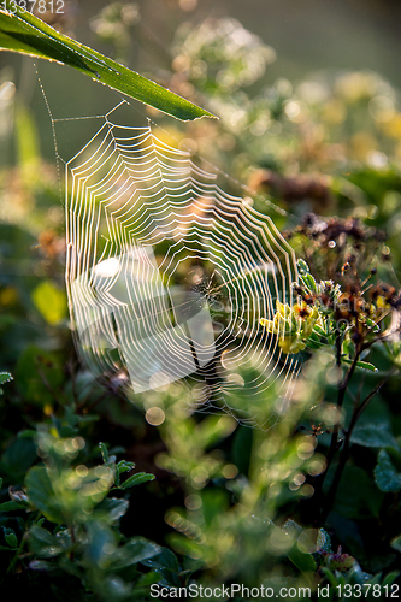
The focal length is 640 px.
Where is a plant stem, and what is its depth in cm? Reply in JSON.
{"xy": [335, 430], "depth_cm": 35.8}
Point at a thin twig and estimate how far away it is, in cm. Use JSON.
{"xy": [348, 444], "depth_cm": 37.3}
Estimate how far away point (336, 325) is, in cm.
34.8
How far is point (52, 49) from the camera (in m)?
0.401
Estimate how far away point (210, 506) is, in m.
0.262
